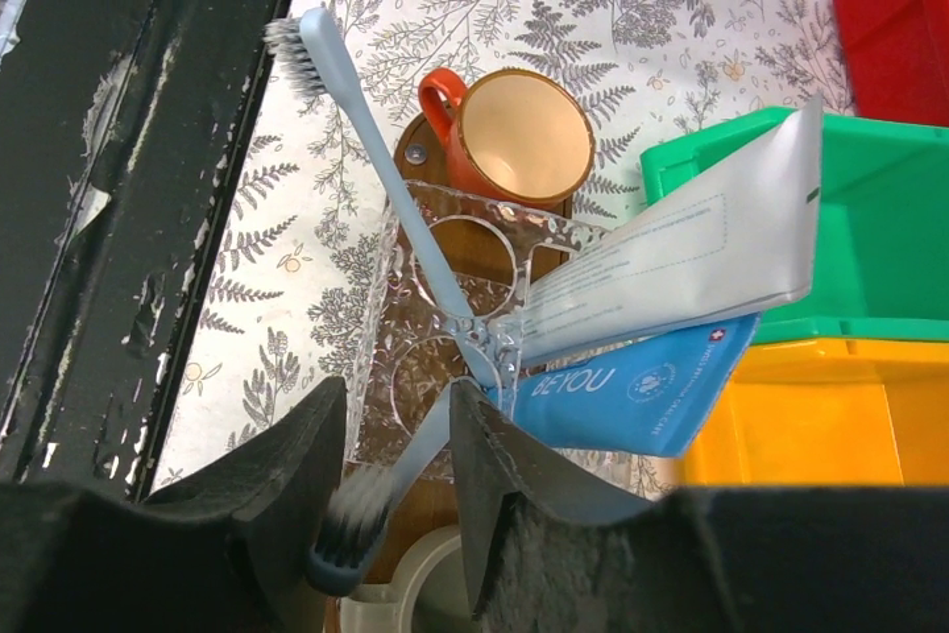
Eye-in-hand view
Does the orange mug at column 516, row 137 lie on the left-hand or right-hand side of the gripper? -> right
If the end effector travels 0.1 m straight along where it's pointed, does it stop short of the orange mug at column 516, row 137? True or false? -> true
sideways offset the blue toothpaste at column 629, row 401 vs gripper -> 2.5 in right
